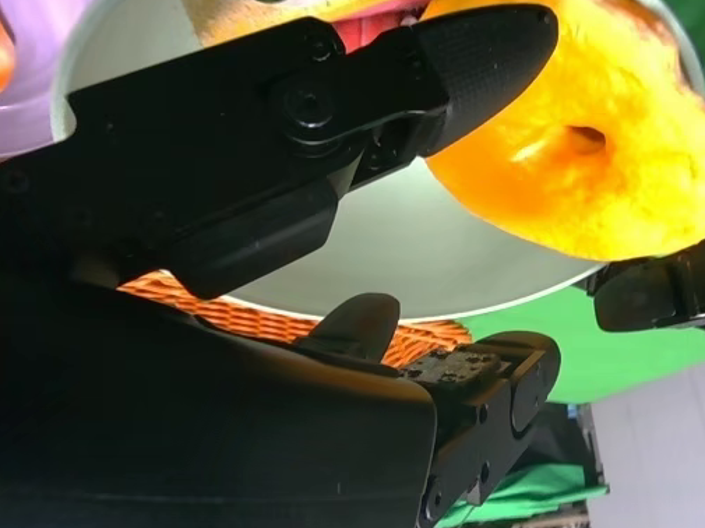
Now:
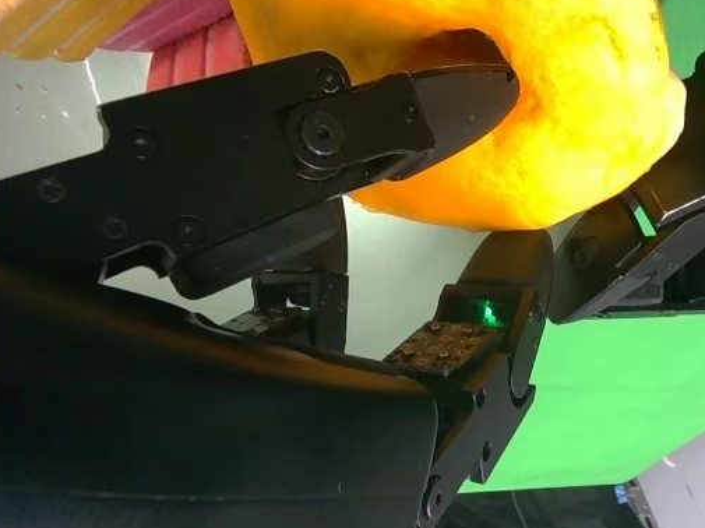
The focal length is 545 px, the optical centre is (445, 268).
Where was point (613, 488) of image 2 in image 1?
[567, 405]
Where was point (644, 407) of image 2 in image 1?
[616, 349]
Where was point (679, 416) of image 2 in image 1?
[643, 361]
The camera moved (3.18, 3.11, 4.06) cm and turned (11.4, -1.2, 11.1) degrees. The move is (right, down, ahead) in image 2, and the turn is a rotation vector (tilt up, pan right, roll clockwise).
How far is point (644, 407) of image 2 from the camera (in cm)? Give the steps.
Same point in image 1: (616, 349)
Lens distortion: small
With the camera's turn undone = (616, 349) rotated by (-11.4, 1.2, -11.1) degrees = (661, 427)
Disparity in y = 427 − 407 = 20 px
Pixels from centre = 427 − 268 = 159 px
Depth = (focal length × move down − pixels from centre × move ahead) / disparity = (545 × 3.11 − 159 × 4.06) / 20 = (1694.95 − 645.54) / 20 = 1049.41 / 20 = 52.5 cm
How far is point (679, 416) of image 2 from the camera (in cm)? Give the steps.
Same point in image 1: (643, 361)
Lens distortion: small
With the camera's turn undone = (643, 361) rotated by (-11.4, 1.2, -11.1) degrees = (692, 434)
Disparity in y = 434 − 416 = 18 px
Pixels from centre = 434 − 268 = 166 px
Depth = (focal length × move down − pixels from centre × move ahead) / disparity = (545 × 3.11 − 166 × 4.06) / 18 = (1694.95 − 673.96) / 18 = 1020.99 / 18 = 56.7 cm
